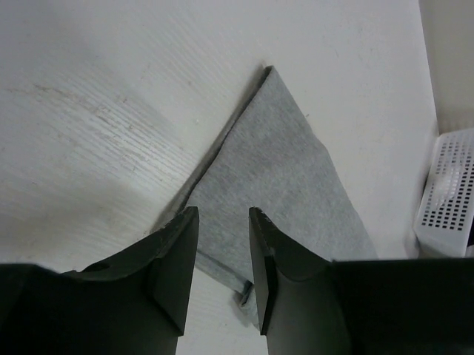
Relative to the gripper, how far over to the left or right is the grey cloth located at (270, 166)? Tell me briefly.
3.9 cm to the right or so.
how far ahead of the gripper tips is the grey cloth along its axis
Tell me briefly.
Still 9.0 cm.
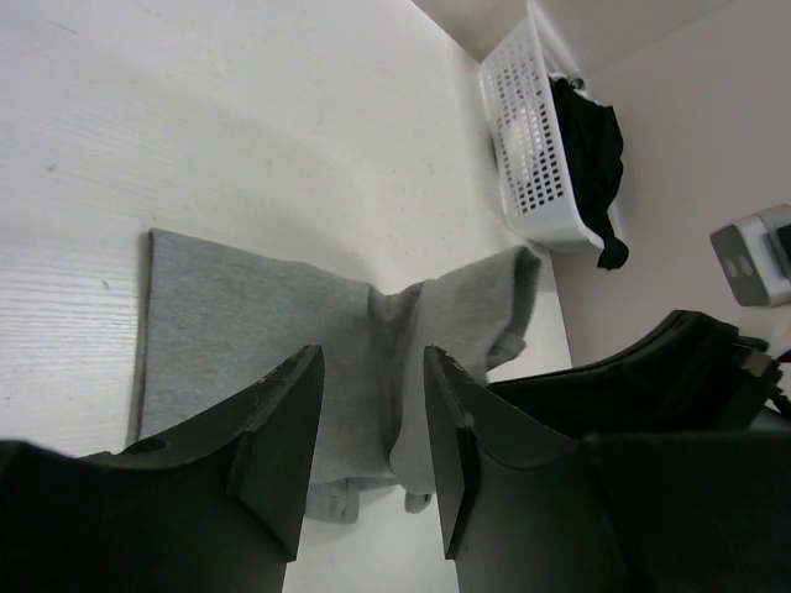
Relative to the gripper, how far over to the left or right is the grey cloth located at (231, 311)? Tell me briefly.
9.3 cm to the left or so.
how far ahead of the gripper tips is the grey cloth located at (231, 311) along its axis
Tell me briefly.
Still 10.7 cm.
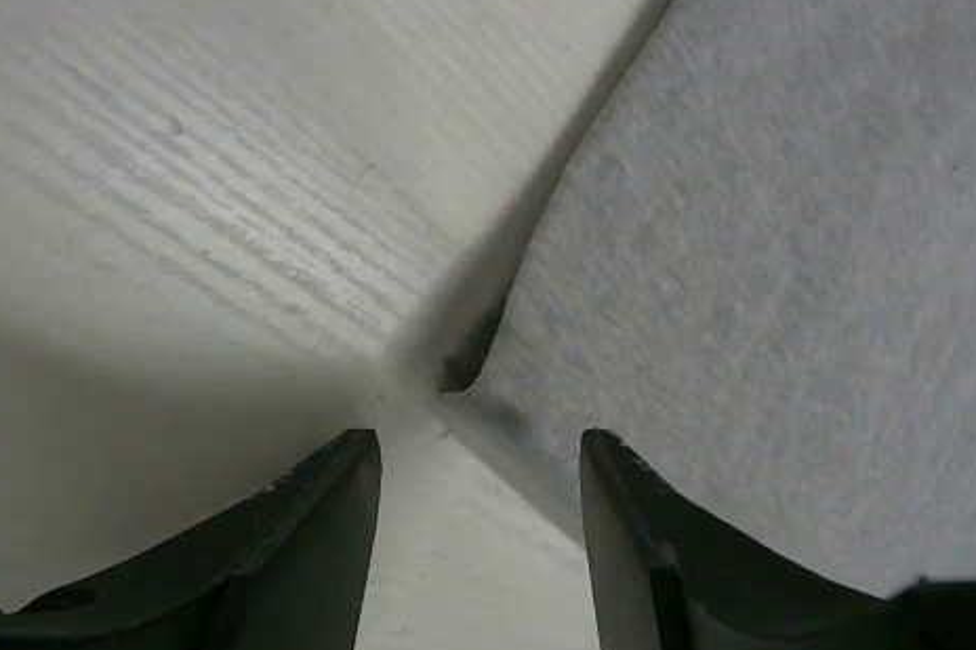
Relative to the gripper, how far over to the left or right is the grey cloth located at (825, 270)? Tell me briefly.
10.3 cm to the right or so.
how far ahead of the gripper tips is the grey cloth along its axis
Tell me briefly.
Still 9.5 cm.
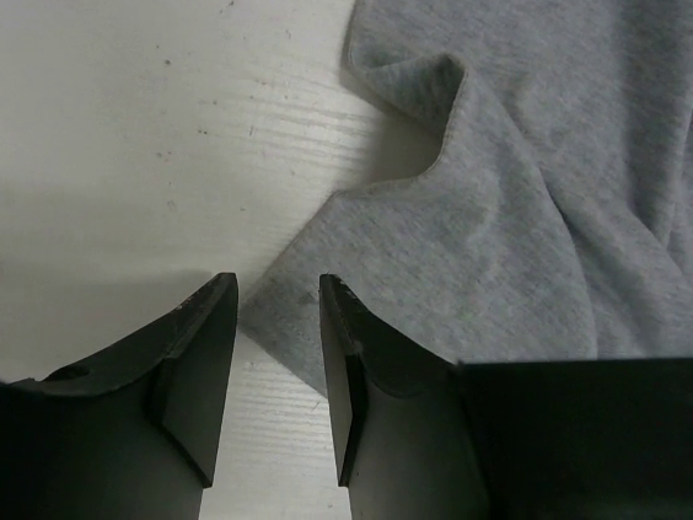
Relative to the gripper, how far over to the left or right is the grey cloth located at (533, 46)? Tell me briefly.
9.7 cm to the right or so.
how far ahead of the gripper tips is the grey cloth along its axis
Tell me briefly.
Still 8.7 cm.
